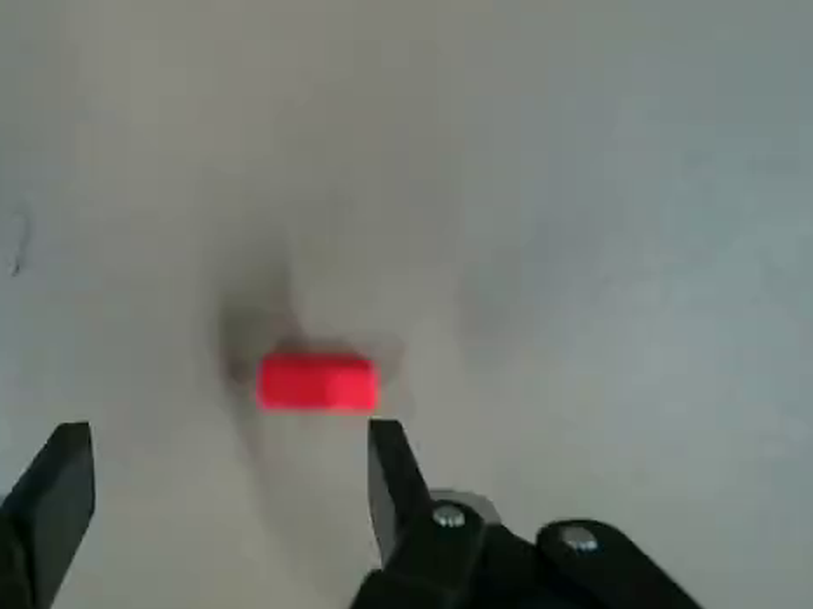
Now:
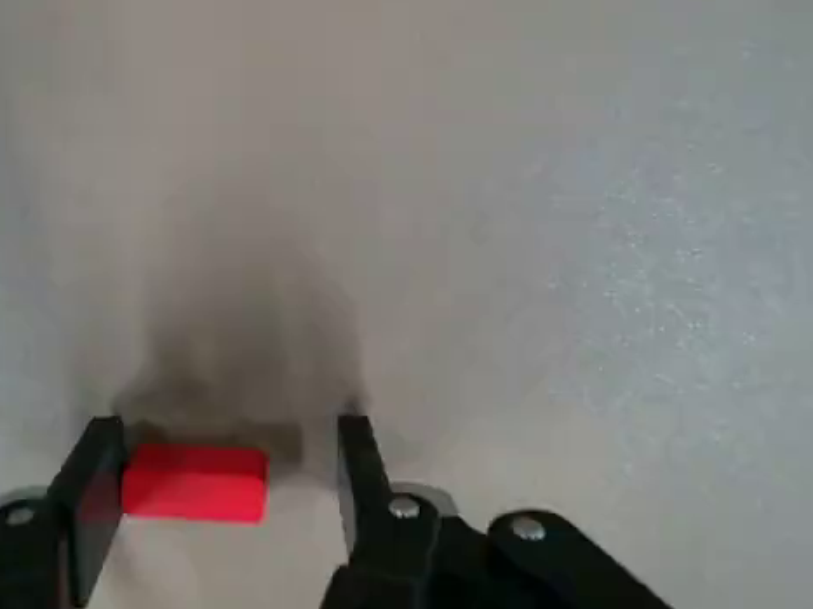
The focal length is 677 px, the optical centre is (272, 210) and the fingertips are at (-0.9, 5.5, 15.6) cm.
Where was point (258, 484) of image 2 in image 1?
[369, 384]
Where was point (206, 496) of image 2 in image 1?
[324, 394]
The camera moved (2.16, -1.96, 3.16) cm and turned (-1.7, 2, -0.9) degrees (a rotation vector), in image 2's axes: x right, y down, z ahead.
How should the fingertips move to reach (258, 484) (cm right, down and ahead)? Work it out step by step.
Same point in image 1: (369, 384)
Lens distortion: small
With the camera's turn undone = (369, 384) rotated by (1.7, -2, 0.9) degrees = (342, 363)
Disparity in y = 363 - 484 = -121 px
Pixels from centre = 363 - 210 = 153 px
Depth = (focal length * move down - pixels from centre * move ahead) / disparity = (677 * (-1.96) - 153 * 3.16) / (-121) = (-1326.92 - 483.48) / (-121) = -1810.4 / (-121) = 15.0 cm
Right of the camera = (x - centre x) * depth / focal length = (258 - 272) * 15.0 / 677 = -0.3 cm
Down from the camera = (y - centre y) * depth / focal length = (484 - 210) * 15.0 / 677 = 6.1 cm
From the fingertips = (right, down, depth) - fingertips = (-0.3, 6.1, 15.0) - (-0.9, 5.5, 15.6) = (0.6, 0.6, -0.6) cm
Between the fingers? yes
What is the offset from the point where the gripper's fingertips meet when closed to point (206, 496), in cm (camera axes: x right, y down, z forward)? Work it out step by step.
Same point in image 1: (324, 394)
Lens distortion: small
With the camera's turn undone = (324, 394) rotated by (1.7, -2, 0.9) degrees = (297, 373)
Disparity in y = 373 - 496 = -123 px
Pixels from centre = 373 - 210 = 163 px
Depth = (focal length * move down - pixels from centre * move ahead) / disparity = (677 * (-1.96) - 163 * 3.16) / (-123) = (-1326.92 - 515.08) / (-123) = -1842 / (-123) = 15.0 cm
Right of the camera = (x - centre x) * depth / focal length = (206 - 272) * 15.0 / 677 = -1.5 cm
Down from the camera = (y - centre y) * depth / focal length = (496 - 210) * 15.0 / 677 = 6.3 cm
From the fingertips = (right, down, depth) - fingertips = (-1.5, 6.3, 15.0) - (-0.9, 5.5, 15.6) = (-0.6, 0.8, -0.6) cm
Between the fingers? yes
